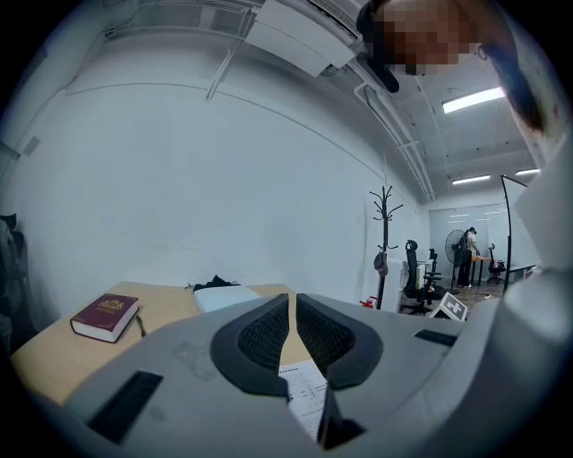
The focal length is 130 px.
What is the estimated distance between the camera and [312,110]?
3.694 feet

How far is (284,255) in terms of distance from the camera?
2.972 feet

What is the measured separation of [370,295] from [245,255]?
5.469 feet

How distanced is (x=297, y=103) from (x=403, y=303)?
115.37 inches

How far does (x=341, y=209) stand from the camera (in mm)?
1225

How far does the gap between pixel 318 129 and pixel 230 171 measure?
0.983m

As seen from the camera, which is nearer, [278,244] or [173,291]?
[173,291]

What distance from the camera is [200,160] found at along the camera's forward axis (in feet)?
2.158

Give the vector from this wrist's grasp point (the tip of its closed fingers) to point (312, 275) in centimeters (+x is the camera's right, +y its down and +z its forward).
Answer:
(18.4, 32.0, 91.4)

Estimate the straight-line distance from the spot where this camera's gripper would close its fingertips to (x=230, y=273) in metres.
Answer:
0.740

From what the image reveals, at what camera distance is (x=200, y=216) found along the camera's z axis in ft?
2.168

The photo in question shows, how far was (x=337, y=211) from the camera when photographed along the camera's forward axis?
1189mm

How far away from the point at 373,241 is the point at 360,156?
110.2 centimetres

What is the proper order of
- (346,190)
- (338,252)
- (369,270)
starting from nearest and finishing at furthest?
(338,252) < (346,190) < (369,270)

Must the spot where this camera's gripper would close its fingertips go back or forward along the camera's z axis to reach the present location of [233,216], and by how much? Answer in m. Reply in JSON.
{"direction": "forward", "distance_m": 0.641}

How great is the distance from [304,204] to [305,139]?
0.591 metres

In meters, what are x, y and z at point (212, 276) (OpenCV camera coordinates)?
(-0.426, 0.272, 0.680)

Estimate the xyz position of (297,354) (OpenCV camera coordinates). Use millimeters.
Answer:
(24, 327, 274)

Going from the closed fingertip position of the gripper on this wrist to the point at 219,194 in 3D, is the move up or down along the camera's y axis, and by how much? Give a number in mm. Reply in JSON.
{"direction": "up", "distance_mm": 249}

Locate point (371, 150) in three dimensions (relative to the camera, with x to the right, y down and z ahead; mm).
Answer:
(1243, -1178, 1689)

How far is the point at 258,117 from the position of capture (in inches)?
32.91

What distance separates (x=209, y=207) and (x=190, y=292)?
456 millimetres

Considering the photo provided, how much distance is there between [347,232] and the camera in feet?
4.136

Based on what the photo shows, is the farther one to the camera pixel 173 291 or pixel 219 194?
pixel 219 194

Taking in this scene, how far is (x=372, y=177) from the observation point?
1.625m

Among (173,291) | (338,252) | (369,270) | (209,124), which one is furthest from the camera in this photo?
(369,270)

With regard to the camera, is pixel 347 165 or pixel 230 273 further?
pixel 347 165
